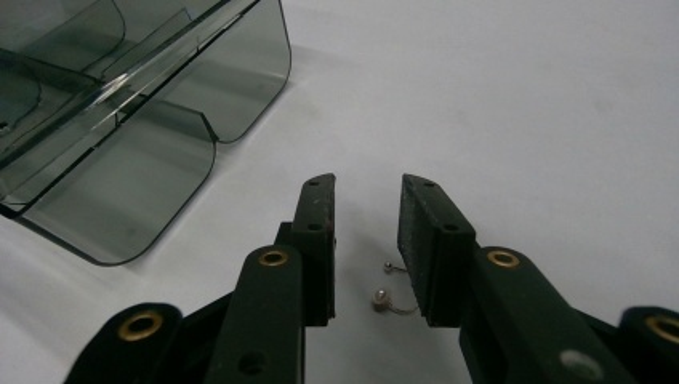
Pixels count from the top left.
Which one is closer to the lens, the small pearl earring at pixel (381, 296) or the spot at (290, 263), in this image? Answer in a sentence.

From the camera's viewpoint, the closer of the small pearl earring at pixel (381, 296) and the spot at (290, 263) is the spot at (290, 263).

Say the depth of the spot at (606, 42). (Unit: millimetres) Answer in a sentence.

Looking through the camera, the spot at (606, 42) is about 168 millimetres away.

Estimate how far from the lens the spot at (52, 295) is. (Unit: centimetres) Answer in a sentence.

The spot at (52, 295) appears at a camera distance of 12.2 centimetres.

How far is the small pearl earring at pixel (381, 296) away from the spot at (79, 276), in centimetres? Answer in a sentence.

Between the small pearl earring at pixel (381, 296) and the spot at (79, 276), the distance is 10.9 centimetres.

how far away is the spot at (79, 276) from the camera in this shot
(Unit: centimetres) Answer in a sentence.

The range from the camera to the spot at (79, 276) is 12.5 centimetres.

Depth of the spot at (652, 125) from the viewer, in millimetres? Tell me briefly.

The spot at (652, 125) is at a depth of 137 millimetres.

